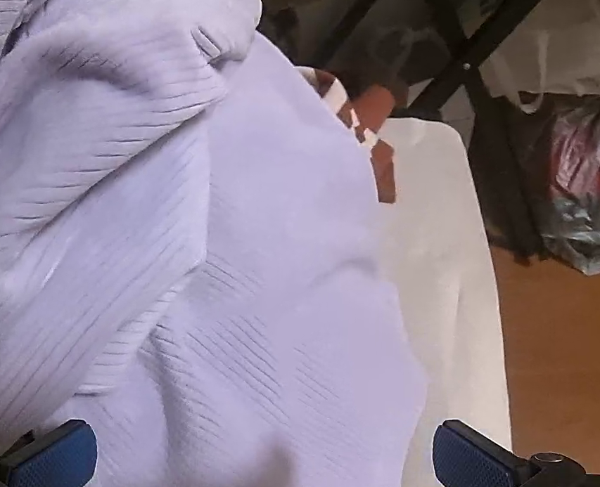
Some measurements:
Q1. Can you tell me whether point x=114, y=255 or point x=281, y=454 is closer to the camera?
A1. point x=114, y=255

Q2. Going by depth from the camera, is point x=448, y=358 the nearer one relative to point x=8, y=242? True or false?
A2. False

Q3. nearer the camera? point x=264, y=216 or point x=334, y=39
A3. point x=264, y=216

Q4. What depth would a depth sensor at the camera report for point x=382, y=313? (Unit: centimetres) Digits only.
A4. 30.1

